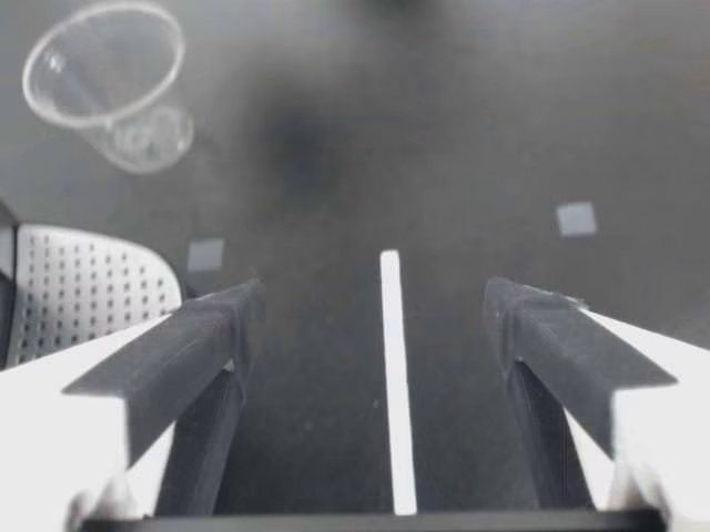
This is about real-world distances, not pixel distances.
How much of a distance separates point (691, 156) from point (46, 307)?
0.357m

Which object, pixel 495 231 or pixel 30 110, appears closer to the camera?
pixel 495 231

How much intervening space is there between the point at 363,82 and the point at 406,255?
12.9 centimetres

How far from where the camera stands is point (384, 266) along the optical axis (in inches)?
15.13

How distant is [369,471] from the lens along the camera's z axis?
33.4 cm

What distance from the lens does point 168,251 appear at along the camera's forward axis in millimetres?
405

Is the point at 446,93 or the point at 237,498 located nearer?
the point at 237,498

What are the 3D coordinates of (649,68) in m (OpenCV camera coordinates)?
(0.165, -0.118, 0.428)

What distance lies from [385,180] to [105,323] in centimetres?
17.1

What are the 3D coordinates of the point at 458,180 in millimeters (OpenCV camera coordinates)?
(46, -47, 405)

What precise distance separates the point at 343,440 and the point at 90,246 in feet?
0.556

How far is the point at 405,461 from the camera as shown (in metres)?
0.334

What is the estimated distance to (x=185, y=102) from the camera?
41.4 cm

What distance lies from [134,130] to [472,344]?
0.706ft

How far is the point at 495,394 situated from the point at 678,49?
0.815 feet

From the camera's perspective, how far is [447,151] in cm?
41.6

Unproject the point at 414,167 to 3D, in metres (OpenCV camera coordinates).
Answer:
(0.022, -0.055, 0.413)

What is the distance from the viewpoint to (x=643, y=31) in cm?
44.2

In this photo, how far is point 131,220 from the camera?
1.372 feet

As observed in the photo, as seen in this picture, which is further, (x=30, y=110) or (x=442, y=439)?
(x=30, y=110)

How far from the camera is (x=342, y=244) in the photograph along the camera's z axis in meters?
0.394
